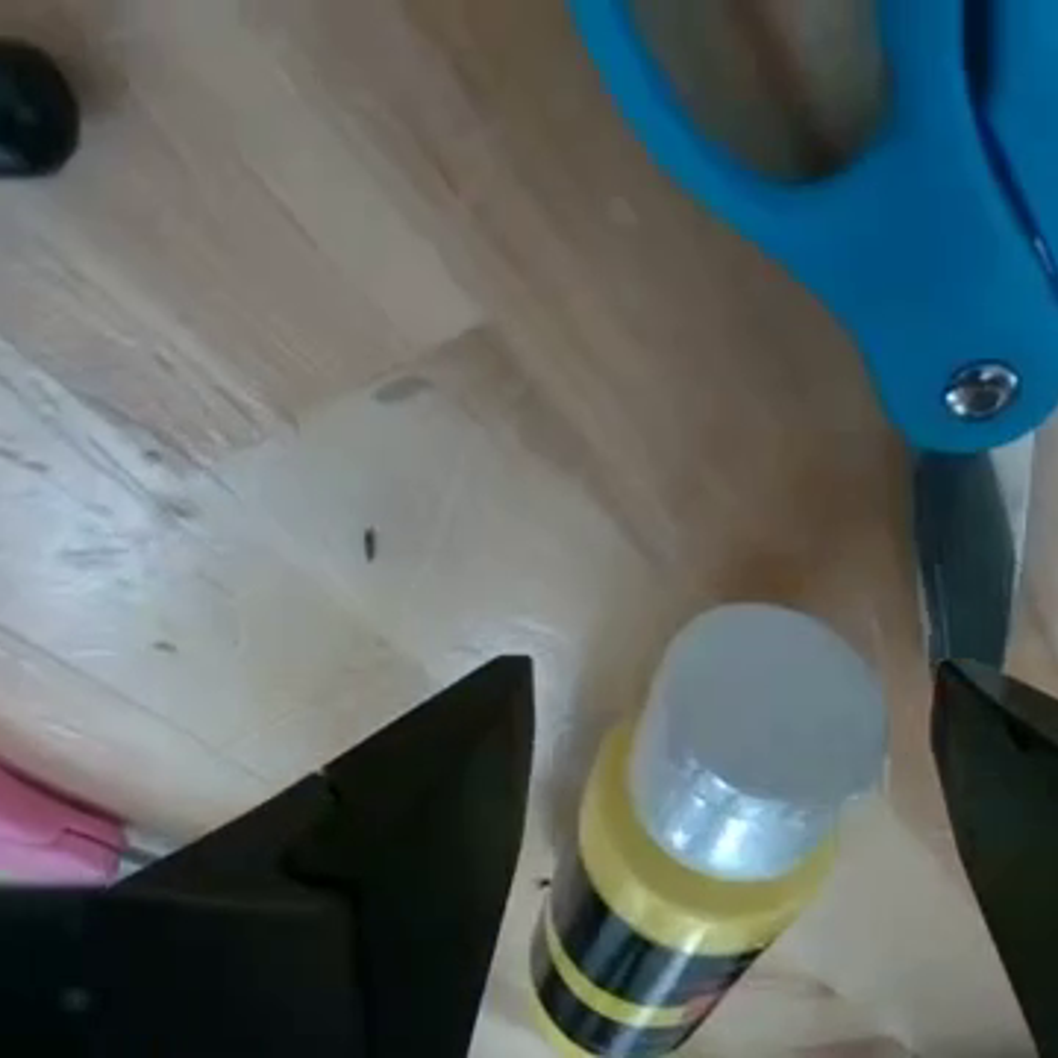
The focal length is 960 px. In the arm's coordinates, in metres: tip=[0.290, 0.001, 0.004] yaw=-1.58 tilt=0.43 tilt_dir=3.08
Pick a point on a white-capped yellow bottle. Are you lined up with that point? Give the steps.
White-capped yellow bottle: pixel (727, 777)
Going straight down, the gripper lands at: (739, 693)
Error right in the image ≈ -0.001 m
Error up in the image ≈ -0.001 m
Image right, in the arm's axes = (cos(yaw), sin(yaw)) = (cos(-1.58), sin(-1.58)) = (-0.009, -1.000)
Image up, in the arm's axes = (-sin(yaw), cos(yaw)) = (1.000, -0.009)
Move = error right × image right + error up × image up = -0.001 × (-0.009, -1.000) + (-0.001) × (1.000, -0.009) = (-0.001, 0.001) m
Goal = tip + move = (0.290, 0.001) + (-0.001, 0.001) = (0.289, 0.002) m
Length of the move = √((-0.001)² + 0.001²) = 0.001 m
Lined up (within 0.02 m)? 0.001 < 0.02, so yes
